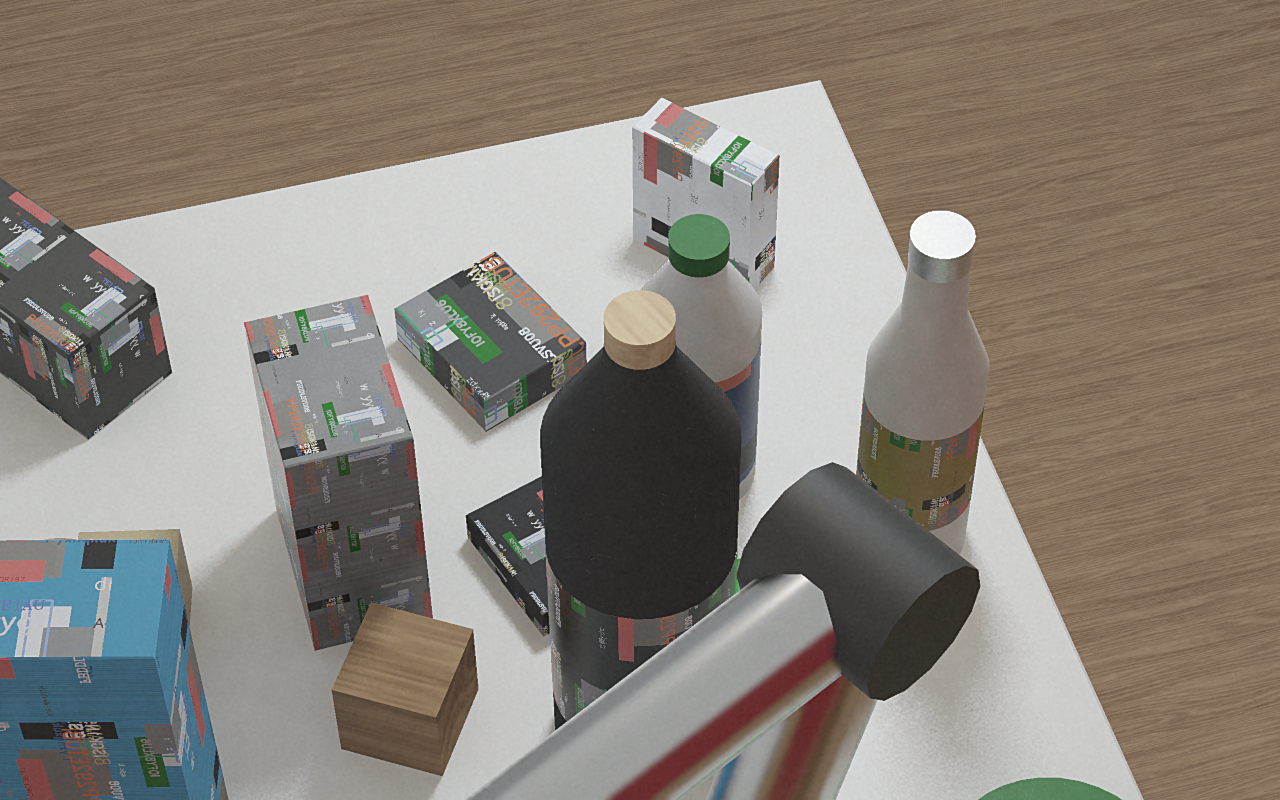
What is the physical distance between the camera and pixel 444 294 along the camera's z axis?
155.8cm

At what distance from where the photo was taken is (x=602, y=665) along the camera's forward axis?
130.1 centimetres

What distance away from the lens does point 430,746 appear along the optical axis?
4.515ft

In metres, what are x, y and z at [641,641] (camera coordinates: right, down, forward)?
(0.001, 0.109, 1.280)

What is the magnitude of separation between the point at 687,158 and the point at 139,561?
456 mm

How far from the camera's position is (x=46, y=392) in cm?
152.7

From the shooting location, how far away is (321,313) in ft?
4.535

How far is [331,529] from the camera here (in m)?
1.369

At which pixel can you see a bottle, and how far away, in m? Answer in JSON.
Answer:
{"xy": [927, 385], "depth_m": 1.355}

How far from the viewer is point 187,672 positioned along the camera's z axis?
1257 mm

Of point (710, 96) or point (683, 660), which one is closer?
point (683, 660)

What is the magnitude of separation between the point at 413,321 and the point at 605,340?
1.263 feet

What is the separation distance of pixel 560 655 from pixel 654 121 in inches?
13.93

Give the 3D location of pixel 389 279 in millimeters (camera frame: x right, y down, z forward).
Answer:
(-142, -68, 1601)

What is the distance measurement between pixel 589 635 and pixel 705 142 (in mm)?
357

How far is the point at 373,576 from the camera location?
1.408 m

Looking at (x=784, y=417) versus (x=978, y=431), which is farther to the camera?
(x=784, y=417)

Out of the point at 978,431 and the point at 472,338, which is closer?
the point at 978,431

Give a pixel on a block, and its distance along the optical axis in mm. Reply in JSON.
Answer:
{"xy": [406, 689], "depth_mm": 1363}
